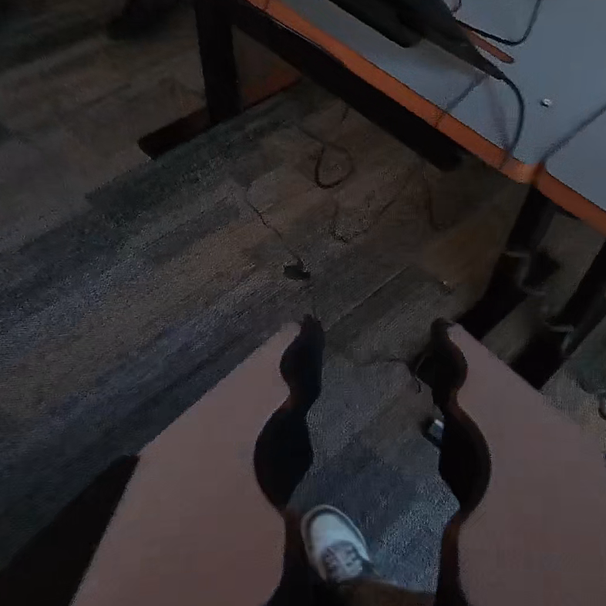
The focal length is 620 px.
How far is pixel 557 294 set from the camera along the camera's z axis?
65.04 inches

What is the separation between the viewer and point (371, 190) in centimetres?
188.9

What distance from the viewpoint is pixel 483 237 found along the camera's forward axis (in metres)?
1.789

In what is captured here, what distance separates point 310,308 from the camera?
1620 millimetres

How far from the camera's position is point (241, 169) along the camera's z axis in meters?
1.923

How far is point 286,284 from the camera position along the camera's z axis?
5.465 ft

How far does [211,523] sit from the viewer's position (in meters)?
0.082
